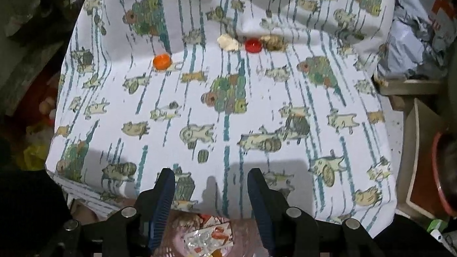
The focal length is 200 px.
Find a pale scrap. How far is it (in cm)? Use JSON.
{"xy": [227, 42], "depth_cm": 34.3}
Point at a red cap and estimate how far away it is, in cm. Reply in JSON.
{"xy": [252, 45], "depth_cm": 33.6}
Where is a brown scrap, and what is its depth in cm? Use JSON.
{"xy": [273, 43], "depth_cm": 32.2}
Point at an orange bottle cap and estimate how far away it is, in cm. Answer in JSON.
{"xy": [162, 61], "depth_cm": 33.5}
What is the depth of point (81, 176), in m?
0.243
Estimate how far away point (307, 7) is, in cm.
30.0
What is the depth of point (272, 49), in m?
0.336
